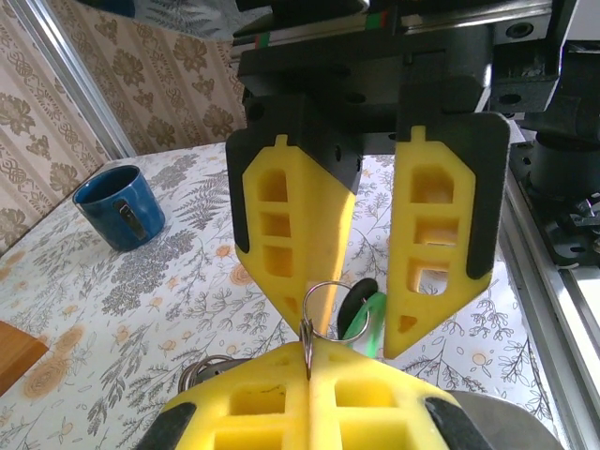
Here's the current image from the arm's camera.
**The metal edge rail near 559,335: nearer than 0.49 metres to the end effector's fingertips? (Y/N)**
Y

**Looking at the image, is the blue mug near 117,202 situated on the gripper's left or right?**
Left!

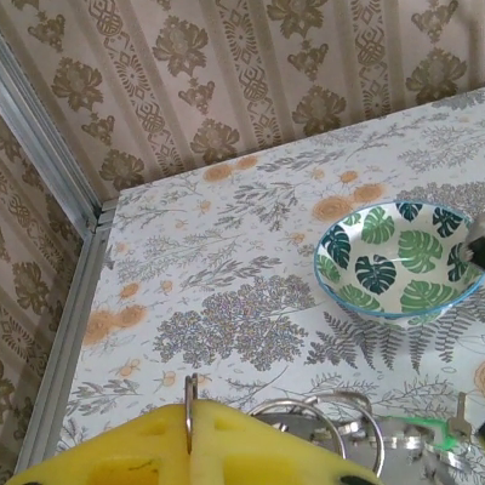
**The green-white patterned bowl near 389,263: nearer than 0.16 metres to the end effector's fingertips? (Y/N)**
N

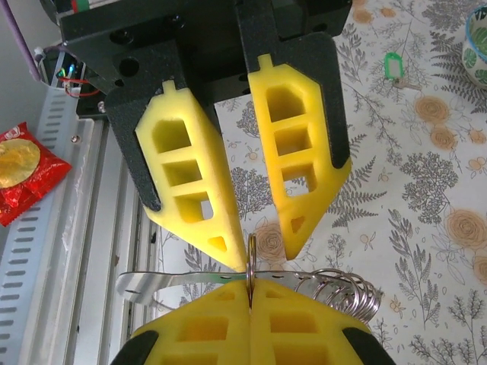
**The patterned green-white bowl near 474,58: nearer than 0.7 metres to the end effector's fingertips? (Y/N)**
Y

